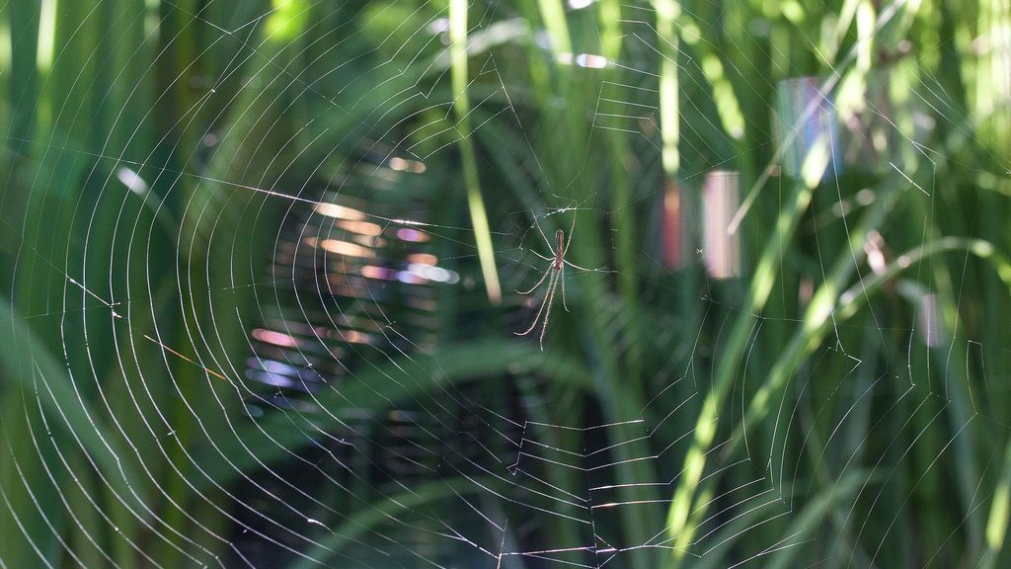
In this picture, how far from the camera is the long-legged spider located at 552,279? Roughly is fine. 13 cm
